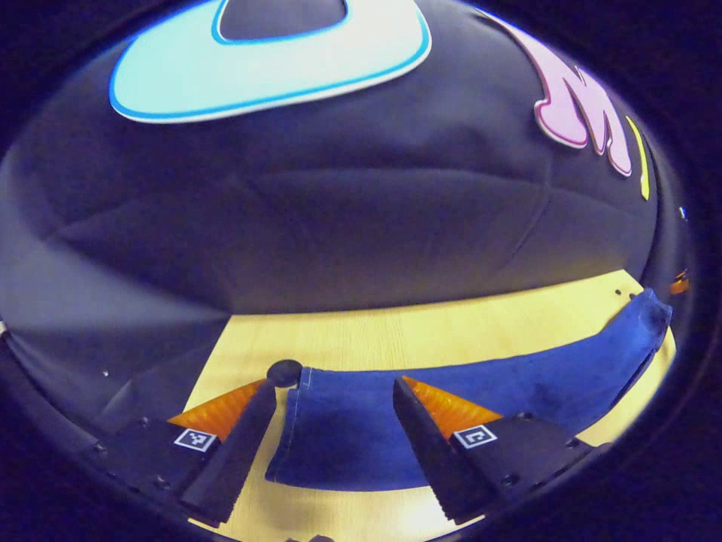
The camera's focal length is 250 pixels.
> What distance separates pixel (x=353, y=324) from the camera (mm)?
about 421 millimetres
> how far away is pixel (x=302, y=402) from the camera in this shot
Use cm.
about 28 centimetres
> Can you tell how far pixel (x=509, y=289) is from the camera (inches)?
about 18 inches
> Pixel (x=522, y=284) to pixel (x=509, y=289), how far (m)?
about 0.04 metres
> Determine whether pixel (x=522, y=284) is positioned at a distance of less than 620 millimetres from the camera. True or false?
true
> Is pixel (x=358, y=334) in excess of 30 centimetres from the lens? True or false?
true
